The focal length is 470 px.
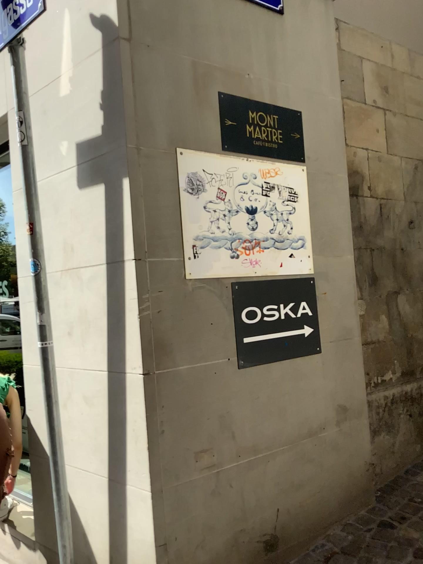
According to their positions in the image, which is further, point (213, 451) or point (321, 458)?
point (321, 458)

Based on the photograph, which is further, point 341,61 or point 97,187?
point 341,61

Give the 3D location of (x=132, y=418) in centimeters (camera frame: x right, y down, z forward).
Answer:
(-32, 56, 189)

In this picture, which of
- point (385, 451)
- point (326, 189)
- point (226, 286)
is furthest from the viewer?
point (385, 451)

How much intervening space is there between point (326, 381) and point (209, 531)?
95 cm

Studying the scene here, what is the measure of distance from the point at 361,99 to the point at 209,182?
149 centimetres

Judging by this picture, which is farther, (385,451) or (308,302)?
(385,451)

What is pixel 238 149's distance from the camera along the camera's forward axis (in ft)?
7.31

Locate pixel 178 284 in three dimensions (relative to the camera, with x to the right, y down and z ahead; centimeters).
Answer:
(-14, 2, 198)

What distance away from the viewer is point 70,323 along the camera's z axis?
219cm

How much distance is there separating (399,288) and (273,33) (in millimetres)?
1724

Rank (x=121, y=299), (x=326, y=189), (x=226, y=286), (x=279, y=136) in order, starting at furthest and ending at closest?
(x=326, y=189), (x=279, y=136), (x=226, y=286), (x=121, y=299)

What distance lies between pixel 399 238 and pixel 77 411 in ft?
7.43

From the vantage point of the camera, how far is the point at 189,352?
1995mm

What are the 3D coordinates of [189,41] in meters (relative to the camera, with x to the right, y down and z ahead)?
(-0.10, -1.07, 2.11)

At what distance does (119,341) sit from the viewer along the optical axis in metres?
1.96

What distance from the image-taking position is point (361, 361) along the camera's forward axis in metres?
2.68

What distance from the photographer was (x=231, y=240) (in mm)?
2164

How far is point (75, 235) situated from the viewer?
7.05 ft

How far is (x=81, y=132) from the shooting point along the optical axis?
2.10 meters

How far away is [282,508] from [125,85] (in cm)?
204

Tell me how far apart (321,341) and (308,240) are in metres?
0.54

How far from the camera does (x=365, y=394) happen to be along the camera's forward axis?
276cm
